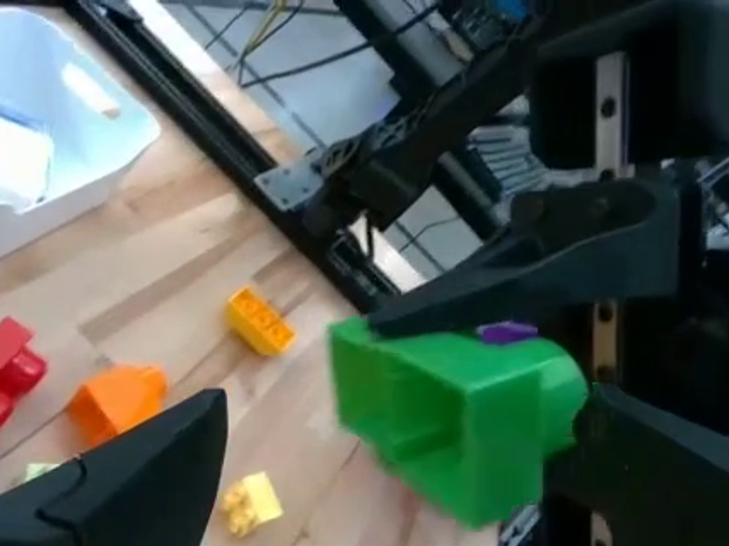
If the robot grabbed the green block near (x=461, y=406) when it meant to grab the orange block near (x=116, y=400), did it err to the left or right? right
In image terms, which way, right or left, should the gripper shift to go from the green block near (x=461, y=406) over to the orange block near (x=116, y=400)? left
